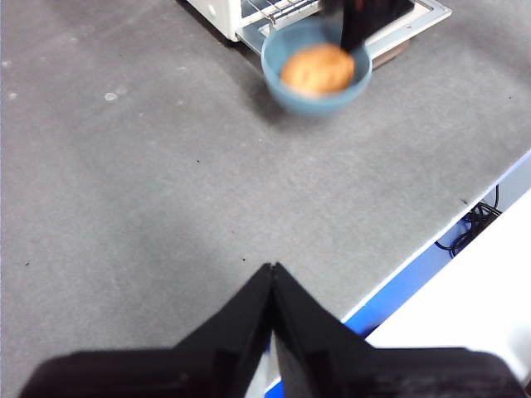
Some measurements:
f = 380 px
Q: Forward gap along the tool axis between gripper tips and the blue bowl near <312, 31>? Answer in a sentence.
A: The blue bowl near <312, 31> lies ahead of the gripper tips, along the gripper axis, by 15.7 in.
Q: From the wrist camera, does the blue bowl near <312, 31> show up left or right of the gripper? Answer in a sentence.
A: The side of the gripper that the blue bowl near <312, 31> is on is the right.
